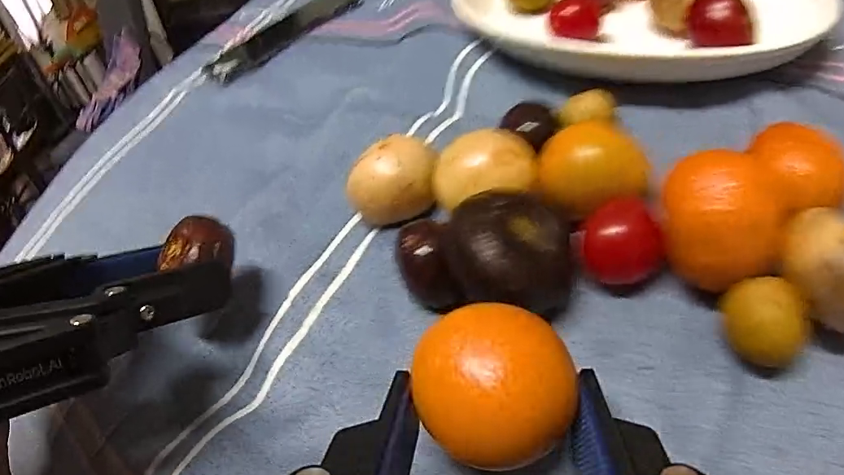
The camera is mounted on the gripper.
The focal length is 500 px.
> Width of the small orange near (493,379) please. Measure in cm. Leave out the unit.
3.6
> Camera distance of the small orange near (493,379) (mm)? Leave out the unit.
100
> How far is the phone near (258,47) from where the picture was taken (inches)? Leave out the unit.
15.5
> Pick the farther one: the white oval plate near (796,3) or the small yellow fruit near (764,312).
white oval plate
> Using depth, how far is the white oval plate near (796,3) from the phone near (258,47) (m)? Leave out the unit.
0.439
